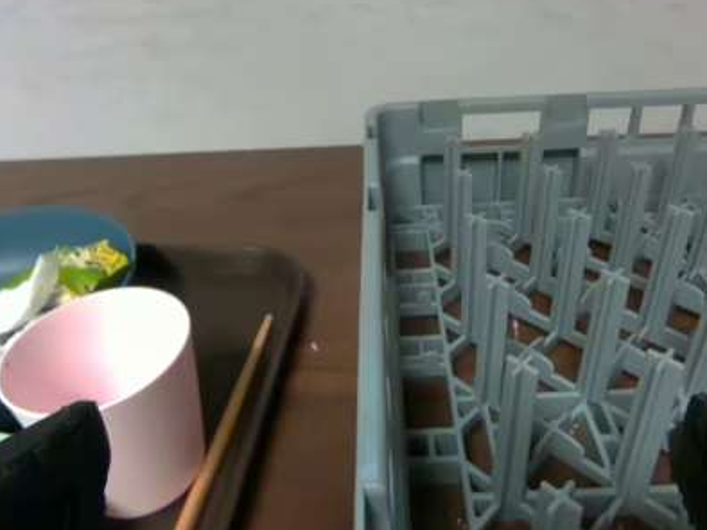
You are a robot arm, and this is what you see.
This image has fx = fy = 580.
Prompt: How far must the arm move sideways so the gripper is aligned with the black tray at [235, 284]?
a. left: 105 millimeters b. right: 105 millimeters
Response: a. left: 105 millimeters

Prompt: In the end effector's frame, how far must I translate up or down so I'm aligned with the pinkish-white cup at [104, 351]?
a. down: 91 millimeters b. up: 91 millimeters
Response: a. down: 91 millimeters

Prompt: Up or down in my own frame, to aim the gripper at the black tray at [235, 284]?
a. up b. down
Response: b. down

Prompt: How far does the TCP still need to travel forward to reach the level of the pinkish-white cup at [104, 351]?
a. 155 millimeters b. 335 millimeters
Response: a. 155 millimeters

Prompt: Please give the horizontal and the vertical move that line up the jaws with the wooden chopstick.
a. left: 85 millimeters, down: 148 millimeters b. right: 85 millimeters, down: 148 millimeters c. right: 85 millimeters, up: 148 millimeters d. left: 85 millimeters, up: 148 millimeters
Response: a. left: 85 millimeters, down: 148 millimeters

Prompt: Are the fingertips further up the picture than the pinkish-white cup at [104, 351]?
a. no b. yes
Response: a. no

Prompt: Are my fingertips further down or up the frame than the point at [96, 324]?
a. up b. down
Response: b. down

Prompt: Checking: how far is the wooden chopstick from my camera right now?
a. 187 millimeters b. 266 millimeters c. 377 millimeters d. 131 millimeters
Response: b. 266 millimeters

